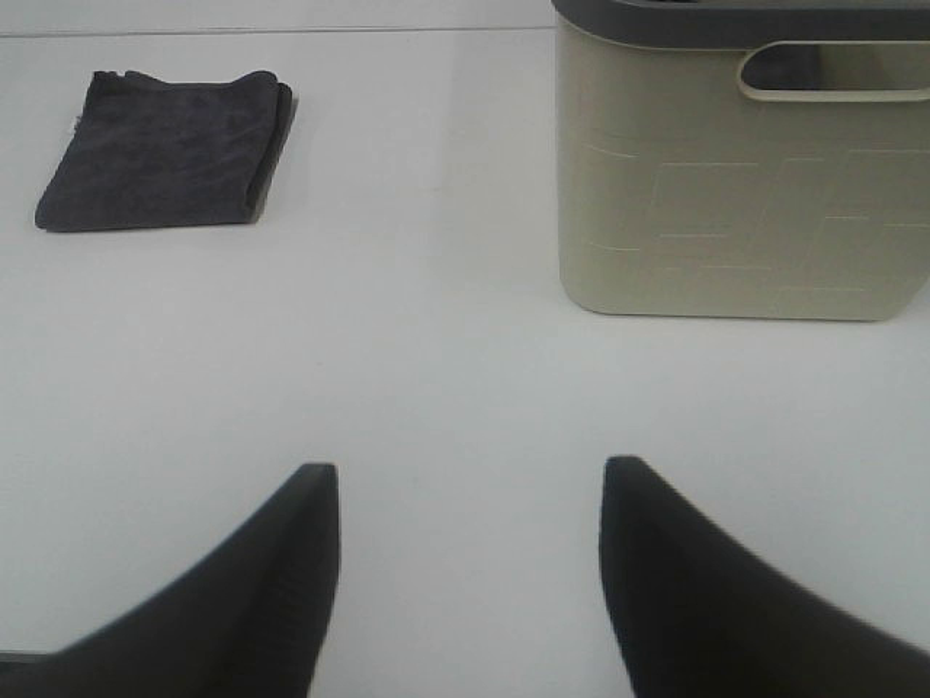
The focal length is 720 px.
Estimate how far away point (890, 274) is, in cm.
41.3
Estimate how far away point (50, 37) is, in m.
0.71
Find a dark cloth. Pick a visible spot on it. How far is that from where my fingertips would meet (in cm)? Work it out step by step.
Where the fingertips would meet: at (466, 513), depth ≈ 12.0 cm
Dark cloth: at (163, 153), depth ≈ 55.7 cm
Forward = object depth − fingertip depth = 55.7 − 12.0 = 43.7 cm
Right of the fingertips ≈ -23.0 cm
Down from the fingertips ≈ -16.1 cm
Straight-line distance = √(forward² + right² + down²) = √(43.7² + (-23.0)² + (-16.1)²) = 51.9 cm
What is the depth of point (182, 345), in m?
0.46
